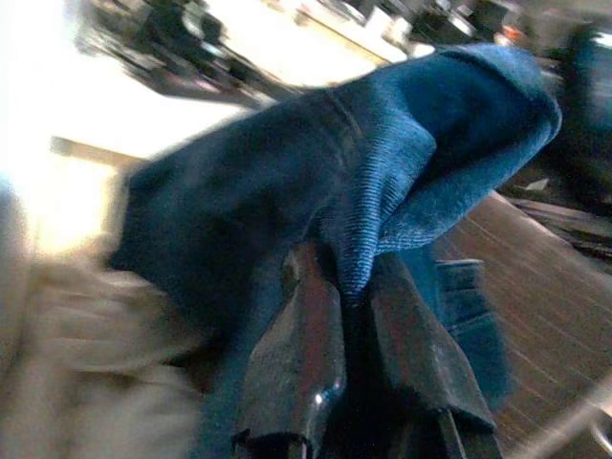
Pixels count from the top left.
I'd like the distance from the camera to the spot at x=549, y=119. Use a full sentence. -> The spot at x=549, y=119 is at a depth of 9.7 cm.
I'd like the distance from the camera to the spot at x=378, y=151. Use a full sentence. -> The spot at x=378, y=151 is at a depth of 8.5 cm.
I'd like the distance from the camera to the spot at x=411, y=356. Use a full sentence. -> The spot at x=411, y=356 is at a depth of 6.0 cm.
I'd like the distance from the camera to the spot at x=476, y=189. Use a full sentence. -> The spot at x=476, y=189 is at a depth of 10.1 cm.
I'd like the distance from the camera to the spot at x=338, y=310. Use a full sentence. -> The spot at x=338, y=310 is at a depth of 6.6 cm.
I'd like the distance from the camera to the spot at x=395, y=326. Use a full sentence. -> The spot at x=395, y=326 is at a depth of 6.4 cm.
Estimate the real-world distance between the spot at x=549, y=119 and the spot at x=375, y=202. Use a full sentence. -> From the spot at x=549, y=119 to the spot at x=375, y=202 it is 5.7 cm.
